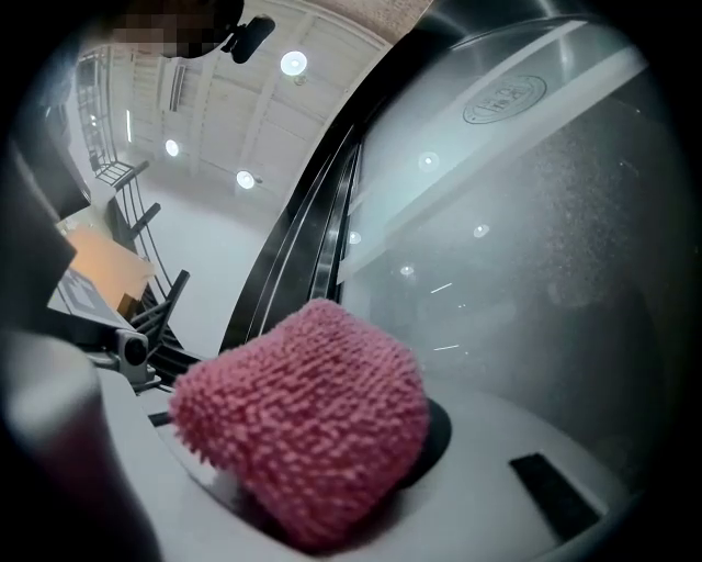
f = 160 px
What depth does the camera see the point at x=317, y=137 at? Give it in metres. Format: JSON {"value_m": 3.01}
Need to know the nearer one: the point at x=432, y=144 or the point at x=257, y=154. Format: JSON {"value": "point at x=432, y=144"}
Along the viewing direction, how far away is the point at x=245, y=182? Give it in metres. Format: JSON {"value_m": 3.50}
Distance of the point at x=219, y=217 from the lens? Give it in metres. Format: JSON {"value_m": 3.97}
camera to the point at x=273, y=152 distance pls
Give it in metres. Format: JSON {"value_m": 3.54}
Can you estimate how far the point at x=273, y=152 is from the point at x=219, y=217? Give it in metres. Format: JSON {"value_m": 2.44}
Judge whether the point at x=282, y=159 lies more than 2m away from the camera. Format: JSON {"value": true}
